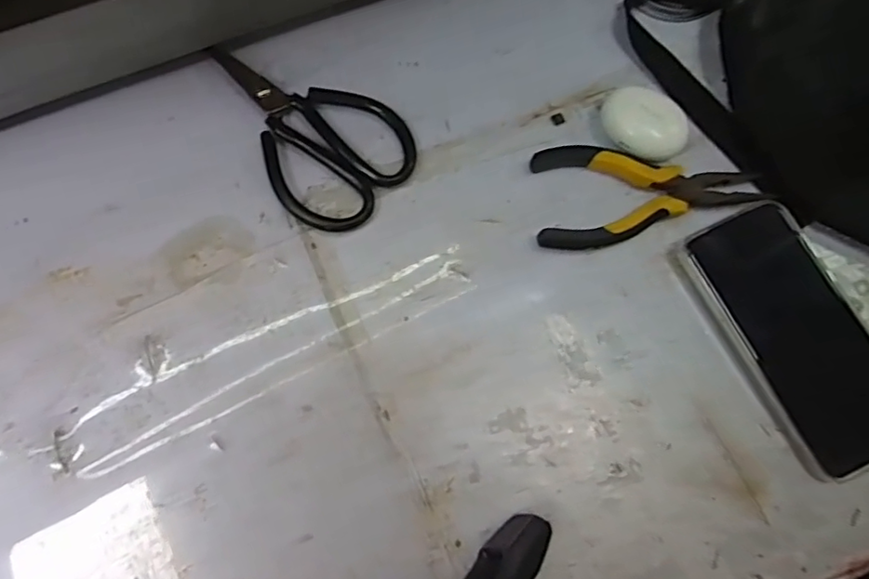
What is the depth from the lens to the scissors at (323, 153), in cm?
40.6
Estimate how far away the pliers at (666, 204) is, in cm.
39.1
